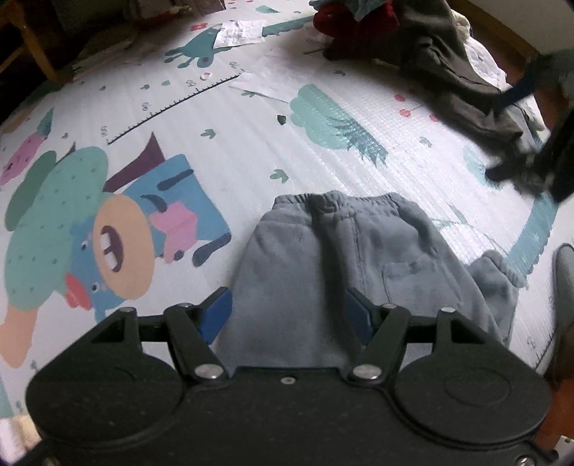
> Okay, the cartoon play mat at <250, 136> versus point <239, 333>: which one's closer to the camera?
point <239, 333>
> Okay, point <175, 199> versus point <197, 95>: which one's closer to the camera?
point <175, 199>
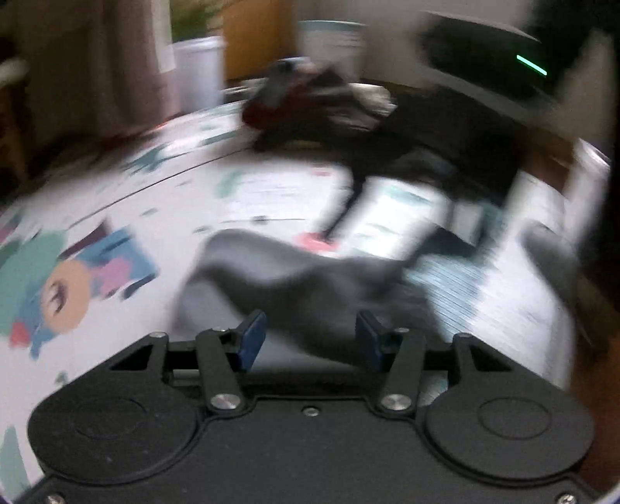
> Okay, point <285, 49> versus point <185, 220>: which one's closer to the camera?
point <185, 220>
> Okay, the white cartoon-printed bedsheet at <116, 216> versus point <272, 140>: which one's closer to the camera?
white cartoon-printed bedsheet at <116, 216>
